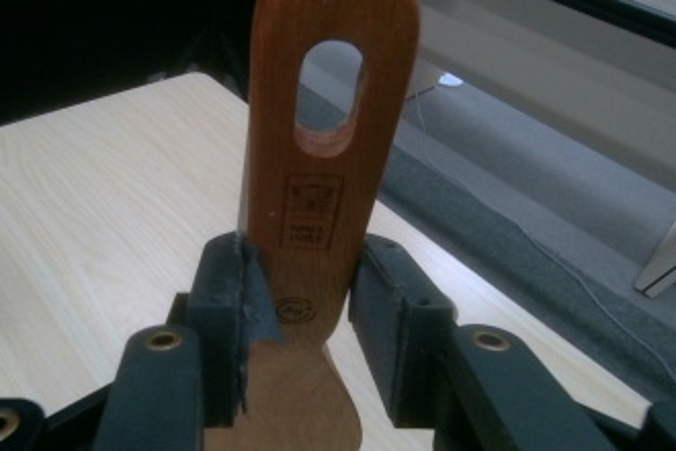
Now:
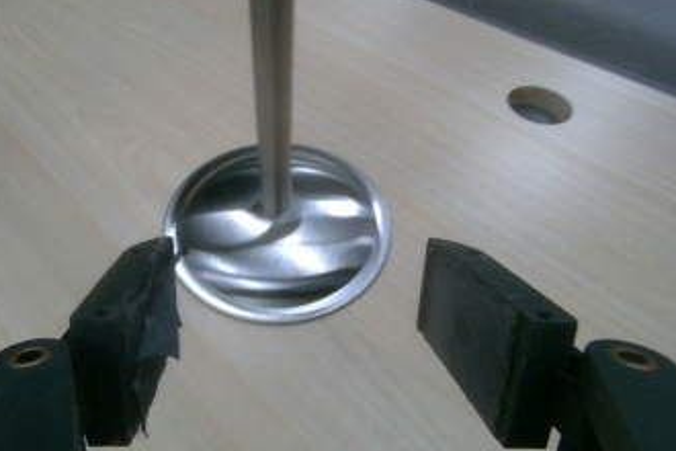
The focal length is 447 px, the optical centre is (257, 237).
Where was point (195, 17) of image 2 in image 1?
[187, 184]
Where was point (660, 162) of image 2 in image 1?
hidden
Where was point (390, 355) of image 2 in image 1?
out of view
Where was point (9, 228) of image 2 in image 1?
[22, 373]
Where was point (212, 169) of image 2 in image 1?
hidden
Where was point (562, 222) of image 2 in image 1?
hidden
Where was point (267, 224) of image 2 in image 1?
hidden
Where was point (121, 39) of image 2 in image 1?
[126, 197]
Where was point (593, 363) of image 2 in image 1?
on the gripper
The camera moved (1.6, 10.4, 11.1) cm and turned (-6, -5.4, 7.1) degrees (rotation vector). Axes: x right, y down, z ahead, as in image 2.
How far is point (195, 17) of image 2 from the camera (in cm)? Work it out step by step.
In image 1: (187, 184)
Lens distortion: small
Without the rotation = (187, 184) rotated by (6, 5.4, -7.1) degrees = (220, 143)
Disparity in y = 143 - 17 = 126 px
Pixels from centre = 143 - 237 = -94 px
Depth = (focal length · move down - pixels from centre · move ahead) / disparity = (447 · 10.4 - (-94) · 11.1) / 126 = (4648.8 - (-1043.4)) / 126 = 5692.2 / 126 = 45.2 cm
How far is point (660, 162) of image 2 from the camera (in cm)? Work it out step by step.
In image 1: hidden, so can't triangulate
Estimated depth ≈ 31.5 cm
